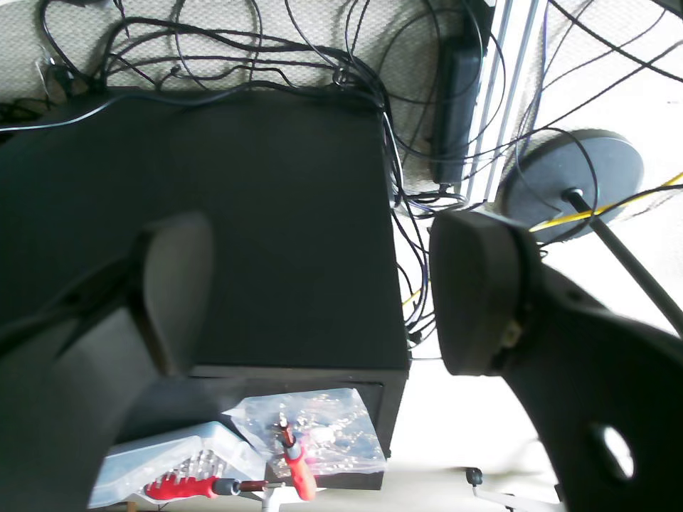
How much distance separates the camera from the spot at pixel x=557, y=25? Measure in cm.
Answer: 42.3 centimeters
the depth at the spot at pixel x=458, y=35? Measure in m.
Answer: 0.415 meters
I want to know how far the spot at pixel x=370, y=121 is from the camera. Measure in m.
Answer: 0.424 meters
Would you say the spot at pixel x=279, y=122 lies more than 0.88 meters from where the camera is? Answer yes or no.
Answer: no
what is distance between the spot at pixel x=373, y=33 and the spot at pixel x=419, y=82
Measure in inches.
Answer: 2.9 inches
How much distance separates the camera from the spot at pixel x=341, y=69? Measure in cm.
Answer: 44.0 centimeters
